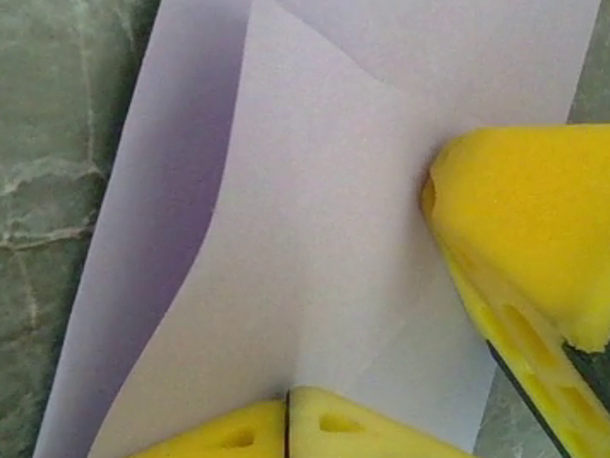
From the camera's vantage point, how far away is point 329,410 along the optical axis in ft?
0.281

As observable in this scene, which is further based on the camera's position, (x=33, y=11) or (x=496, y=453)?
(x=496, y=453)

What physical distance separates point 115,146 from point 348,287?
42 millimetres

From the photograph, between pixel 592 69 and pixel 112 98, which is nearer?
pixel 112 98

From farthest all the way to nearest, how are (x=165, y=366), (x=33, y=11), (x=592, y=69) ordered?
(x=592, y=69), (x=165, y=366), (x=33, y=11)

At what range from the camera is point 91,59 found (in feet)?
0.226

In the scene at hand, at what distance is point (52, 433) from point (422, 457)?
4.1 centimetres

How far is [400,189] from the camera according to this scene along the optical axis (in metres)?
0.104

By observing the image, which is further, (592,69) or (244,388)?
(592,69)

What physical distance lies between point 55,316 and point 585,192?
0.069 m

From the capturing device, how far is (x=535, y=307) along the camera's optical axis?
88 millimetres

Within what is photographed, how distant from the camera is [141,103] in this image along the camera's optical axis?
0.074 m

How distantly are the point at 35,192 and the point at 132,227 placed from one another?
1.2cm

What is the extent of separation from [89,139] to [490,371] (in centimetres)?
10.2

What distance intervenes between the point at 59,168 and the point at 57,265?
0.034ft

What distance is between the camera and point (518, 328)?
0.101 m

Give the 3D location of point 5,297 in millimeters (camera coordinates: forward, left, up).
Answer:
(69, 31, -7)

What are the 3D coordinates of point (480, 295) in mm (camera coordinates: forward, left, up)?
(108, -28, -10)

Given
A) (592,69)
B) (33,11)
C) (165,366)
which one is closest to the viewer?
(33,11)

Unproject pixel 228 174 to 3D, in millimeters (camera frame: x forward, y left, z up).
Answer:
(82, 9, 7)

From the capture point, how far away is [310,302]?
9.5cm

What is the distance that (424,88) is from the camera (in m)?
0.104

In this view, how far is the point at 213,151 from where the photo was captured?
81mm
